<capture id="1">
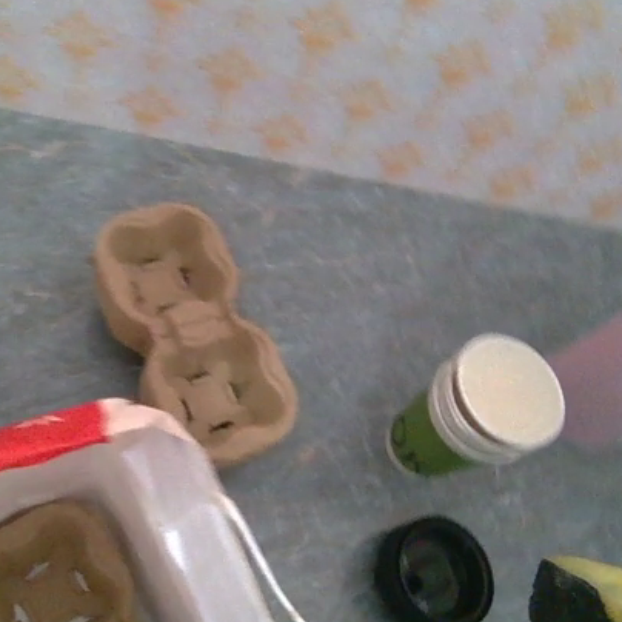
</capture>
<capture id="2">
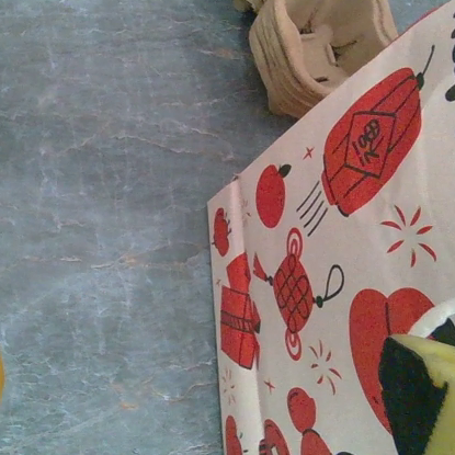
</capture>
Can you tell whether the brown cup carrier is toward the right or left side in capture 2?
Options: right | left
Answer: right
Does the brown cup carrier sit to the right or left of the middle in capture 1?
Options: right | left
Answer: left
